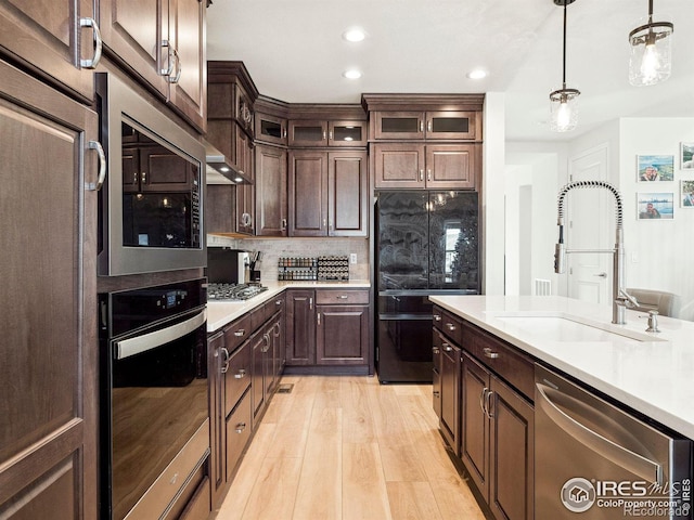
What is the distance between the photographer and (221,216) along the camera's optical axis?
341 centimetres

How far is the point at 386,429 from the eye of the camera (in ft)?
9.00

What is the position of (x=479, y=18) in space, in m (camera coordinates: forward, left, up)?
(2.57, -0.82, 1.49)

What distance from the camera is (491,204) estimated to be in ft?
12.4

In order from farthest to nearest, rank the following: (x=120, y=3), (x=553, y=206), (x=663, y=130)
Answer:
(x=553, y=206) → (x=663, y=130) → (x=120, y=3)

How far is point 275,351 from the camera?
3338 mm

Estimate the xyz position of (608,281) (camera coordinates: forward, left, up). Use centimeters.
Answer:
(479, -300, -24)

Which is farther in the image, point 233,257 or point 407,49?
point 233,257

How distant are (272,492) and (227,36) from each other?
276 centimetres

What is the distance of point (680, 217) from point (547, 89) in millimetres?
2335

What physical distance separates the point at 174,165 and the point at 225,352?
2.96 feet

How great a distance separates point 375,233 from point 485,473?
247 cm

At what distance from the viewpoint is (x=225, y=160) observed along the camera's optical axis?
2143mm

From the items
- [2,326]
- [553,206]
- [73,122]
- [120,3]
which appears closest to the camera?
[2,326]

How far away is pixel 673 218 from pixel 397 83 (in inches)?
139

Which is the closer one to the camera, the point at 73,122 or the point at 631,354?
the point at 73,122

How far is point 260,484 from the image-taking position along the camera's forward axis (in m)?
2.09

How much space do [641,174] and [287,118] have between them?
12.8 feet

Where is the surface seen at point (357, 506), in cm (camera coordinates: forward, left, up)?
(191, -5, -113)

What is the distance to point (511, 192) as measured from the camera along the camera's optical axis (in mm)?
7805

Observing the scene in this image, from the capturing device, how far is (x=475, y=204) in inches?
145

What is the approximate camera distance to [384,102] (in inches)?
152

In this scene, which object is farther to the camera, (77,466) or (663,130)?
(663,130)
